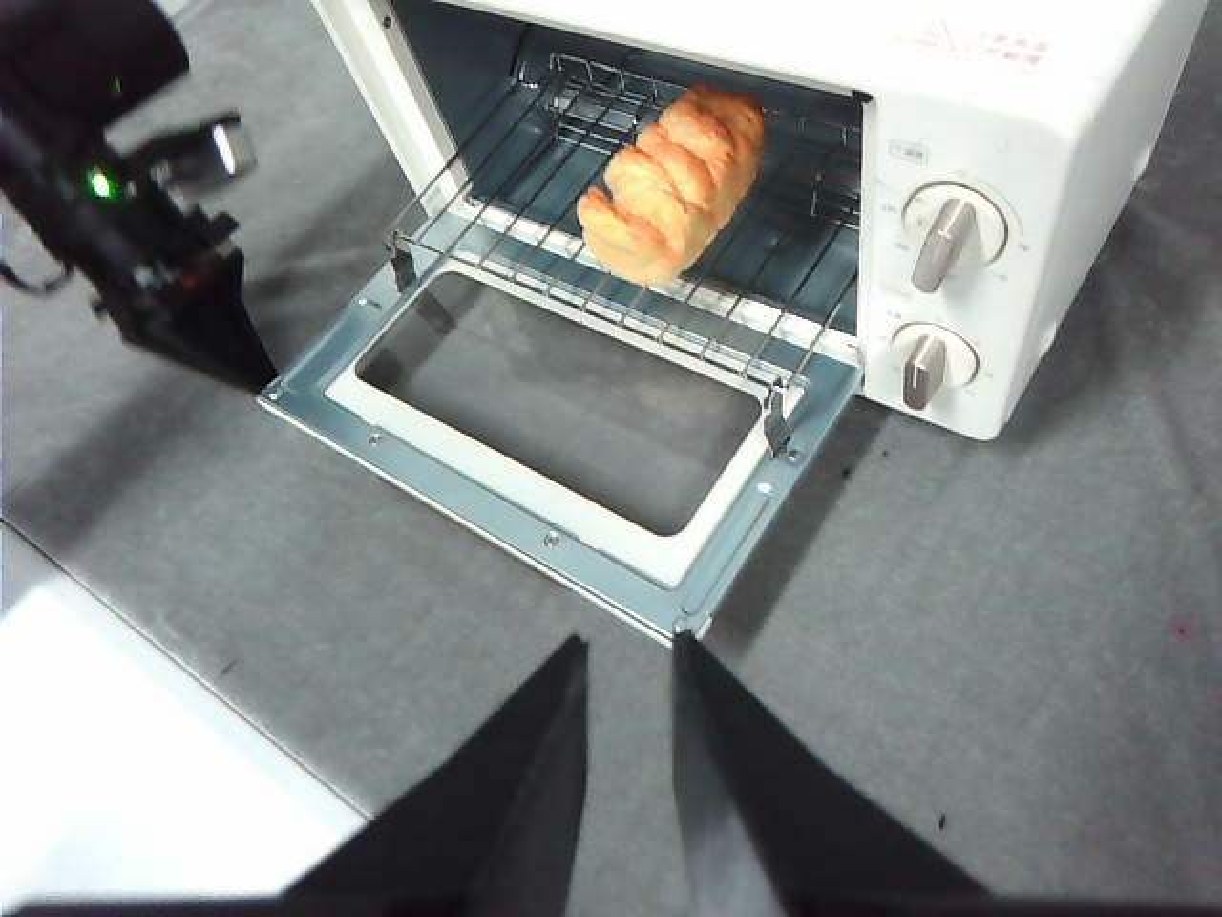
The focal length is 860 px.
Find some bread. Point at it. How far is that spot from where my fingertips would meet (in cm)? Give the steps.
Where the fingertips would meet: at (633, 662), depth ≈ 12.3 cm
Bread: at (676, 186), depth ≈ 39.4 cm
Forward = object depth − fingertip depth = 39.4 − 12.3 = 27.1 cm
Right of the fingertips ≈ 2.2 cm
Down from the fingertips ≈ -15.3 cm
Straight-line distance = √(forward² + right² + down²) = √(27.1² + 2.2² + (-15.3)²) = 31.2 cm
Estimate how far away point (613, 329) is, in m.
0.462
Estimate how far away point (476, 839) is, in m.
0.072
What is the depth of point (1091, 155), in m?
0.277
